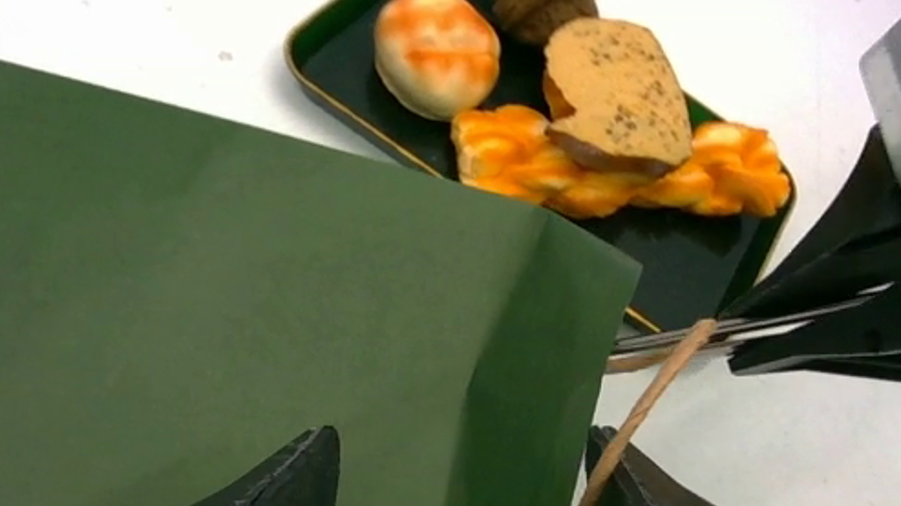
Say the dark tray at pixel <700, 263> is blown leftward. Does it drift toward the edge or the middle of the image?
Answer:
the middle
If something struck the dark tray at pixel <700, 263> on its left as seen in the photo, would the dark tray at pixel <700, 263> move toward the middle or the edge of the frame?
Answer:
the edge
